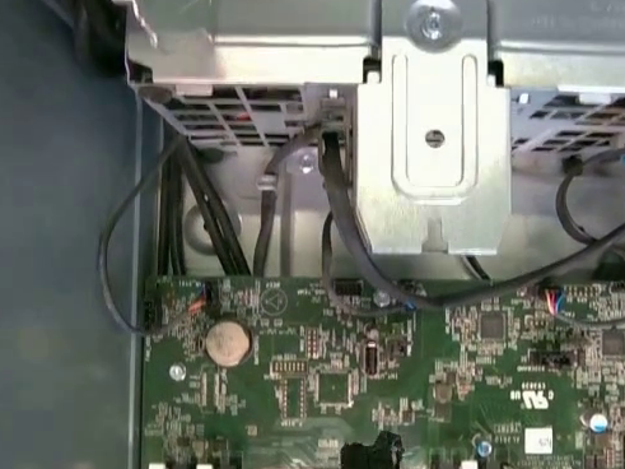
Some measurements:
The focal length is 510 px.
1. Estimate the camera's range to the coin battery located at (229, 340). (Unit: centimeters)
23.1 cm
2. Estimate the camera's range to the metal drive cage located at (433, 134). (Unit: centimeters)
16.1 cm
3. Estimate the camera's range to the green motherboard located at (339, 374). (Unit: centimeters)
23.8 cm
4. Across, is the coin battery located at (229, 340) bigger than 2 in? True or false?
False
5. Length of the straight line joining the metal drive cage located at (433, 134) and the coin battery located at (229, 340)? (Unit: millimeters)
132 mm
